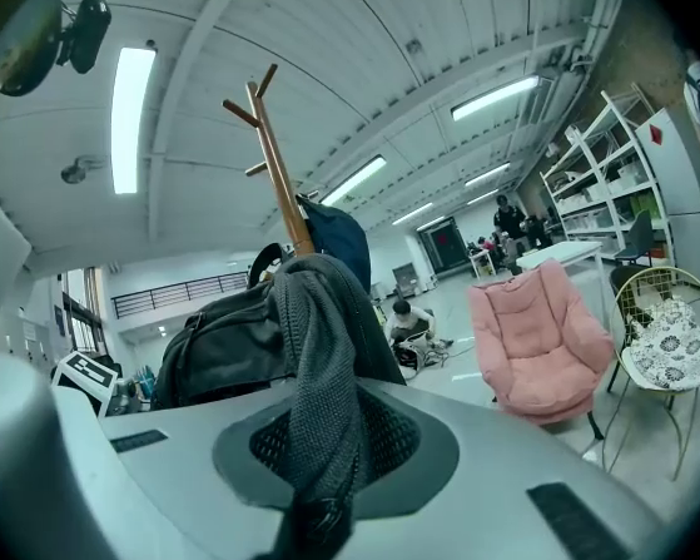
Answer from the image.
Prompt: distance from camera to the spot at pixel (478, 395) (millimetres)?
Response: 1202 mm

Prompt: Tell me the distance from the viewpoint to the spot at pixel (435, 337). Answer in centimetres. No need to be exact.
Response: 222 cm

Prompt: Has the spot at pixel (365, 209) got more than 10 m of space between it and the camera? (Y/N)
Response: N

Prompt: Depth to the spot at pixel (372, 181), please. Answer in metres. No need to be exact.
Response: 3.34 m

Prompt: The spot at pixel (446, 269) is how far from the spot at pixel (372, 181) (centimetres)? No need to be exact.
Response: 366 cm

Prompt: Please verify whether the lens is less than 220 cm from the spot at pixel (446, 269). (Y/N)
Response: N

